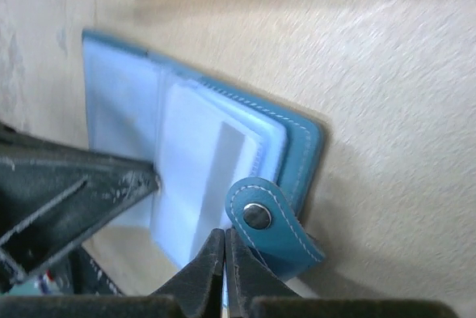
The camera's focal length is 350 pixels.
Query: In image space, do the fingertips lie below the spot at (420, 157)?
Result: Yes
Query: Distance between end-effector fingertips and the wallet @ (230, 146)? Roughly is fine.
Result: About 4 cm
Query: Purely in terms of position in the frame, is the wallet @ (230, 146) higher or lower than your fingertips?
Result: Higher
